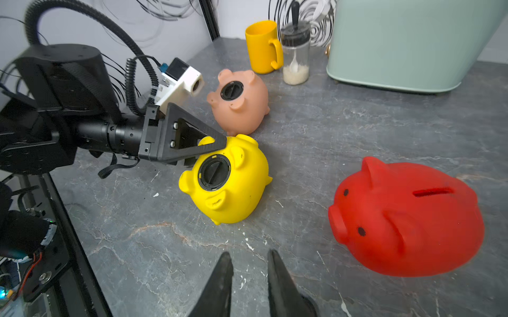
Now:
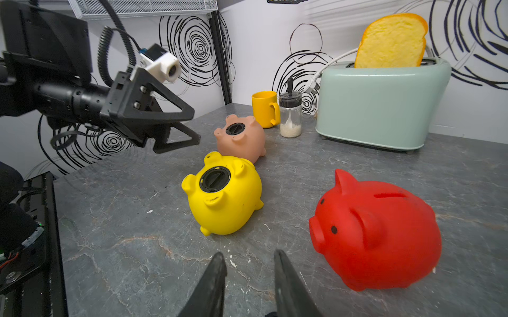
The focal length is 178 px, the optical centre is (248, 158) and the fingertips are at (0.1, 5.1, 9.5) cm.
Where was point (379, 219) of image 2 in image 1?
[419, 227]
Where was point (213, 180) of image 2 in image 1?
[212, 173]
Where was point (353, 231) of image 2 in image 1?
[386, 239]
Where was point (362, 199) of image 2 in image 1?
[398, 197]
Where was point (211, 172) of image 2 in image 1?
[208, 163]
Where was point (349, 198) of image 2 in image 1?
[382, 197]
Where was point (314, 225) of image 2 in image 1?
[334, 215]
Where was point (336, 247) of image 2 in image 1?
[363, 247]
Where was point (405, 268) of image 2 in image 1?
[439, 266]
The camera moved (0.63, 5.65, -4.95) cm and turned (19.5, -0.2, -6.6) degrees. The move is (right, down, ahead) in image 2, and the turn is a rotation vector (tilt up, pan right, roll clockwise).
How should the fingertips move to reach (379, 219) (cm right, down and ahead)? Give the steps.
Same point in image 1: (419, 227)
Lens distortion: small
Corrected for the turn = (419, 227) rotated by (-19.5, 0.2, 6.6) degrees = (449, 339)
Shift in y = 339 - 219 = 120 px
Pixels from centre = 339 - 158 = 181 px
Depth = (focal length * move down - pixels from centre * move ahead) / shift = (178 * 5.65 - 181 * (-4.95)) / 120 = (1005.7 - (-895.95)) / 120 = 1901.65 / 120 = 15.8 cm
Right of the camera: about 11.6 cm
Down from the camera: about 5.1 cm
From the fingertips = (right, down, depth) - fingertips = (11.6, 5.1, 15.8) - (0.1, 5.1, 9.5) = (11.5, 0.0, 6.3) cm
Between the fingers? no
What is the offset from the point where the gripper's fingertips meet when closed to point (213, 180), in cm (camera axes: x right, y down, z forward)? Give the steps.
Same point in image 1: (212, 173)
Lens distortion: small
Corrected for the turn = (212, 173) rotated by (-19.5, 0.2, 6.6) degrees = (204, 233)
Shift in y = 233 - 180 = 53 px
Pixels from centre = 233 - 158 = 75 px
Depth = (focal length * move down - pixels from centre * move ahead) / shift = (178 * 5.65 - 75 * (-4.95)) / 53 = (1005.7 - (-371.25)) / 53 = 1376.95 / 53 = 26.0 cm
Right of the camera: about -5.1 cm
Down from the camera: about 3.0 cm
From the fingertips = (right, down, depth) - fingertips = (-5.1, 3.0, 26.0) - (0.1, 5.1, 9.5) = (-5.2, -2.1, 16.5) cm
Between the fingers? no
